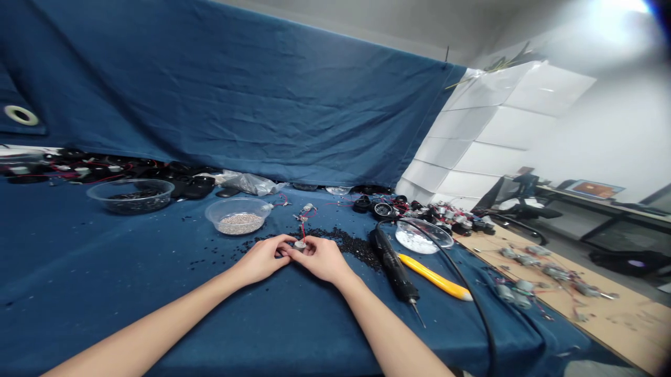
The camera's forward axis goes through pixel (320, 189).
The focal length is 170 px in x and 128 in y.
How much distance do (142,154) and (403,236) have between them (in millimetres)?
921

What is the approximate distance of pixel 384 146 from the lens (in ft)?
2.18

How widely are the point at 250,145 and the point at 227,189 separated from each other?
22.9 centimetres

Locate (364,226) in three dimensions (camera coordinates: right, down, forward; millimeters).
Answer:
(136, 152, 517)

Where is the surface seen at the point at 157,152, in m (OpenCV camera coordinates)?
(-0.578, -0.172, 0.593)

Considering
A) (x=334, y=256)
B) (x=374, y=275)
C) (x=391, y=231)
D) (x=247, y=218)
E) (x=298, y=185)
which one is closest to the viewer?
(x=334, y=256)

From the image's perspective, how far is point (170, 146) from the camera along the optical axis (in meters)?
0.58

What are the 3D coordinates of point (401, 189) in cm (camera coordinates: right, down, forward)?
(40.7, 0.1, 83.5)

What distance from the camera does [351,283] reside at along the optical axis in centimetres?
26.5

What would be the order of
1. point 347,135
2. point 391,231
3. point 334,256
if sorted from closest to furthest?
point 334,256 < point 391,231 < point 347,135

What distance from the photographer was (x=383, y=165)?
709 mm

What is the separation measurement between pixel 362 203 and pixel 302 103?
0.51 m

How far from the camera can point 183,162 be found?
2.038 feet

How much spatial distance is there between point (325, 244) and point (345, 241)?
0.14 metres

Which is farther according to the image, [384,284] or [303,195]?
[303,195]

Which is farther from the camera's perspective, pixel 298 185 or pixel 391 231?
pixel 298 185

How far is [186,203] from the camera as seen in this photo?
1.550 feet

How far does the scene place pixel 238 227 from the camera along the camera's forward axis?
0.40 m

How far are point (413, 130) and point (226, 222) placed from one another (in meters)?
0.76

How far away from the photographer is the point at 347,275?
27.5cm

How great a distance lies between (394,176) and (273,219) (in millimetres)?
572

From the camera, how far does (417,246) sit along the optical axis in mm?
449

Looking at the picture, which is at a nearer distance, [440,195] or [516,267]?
[516,267]
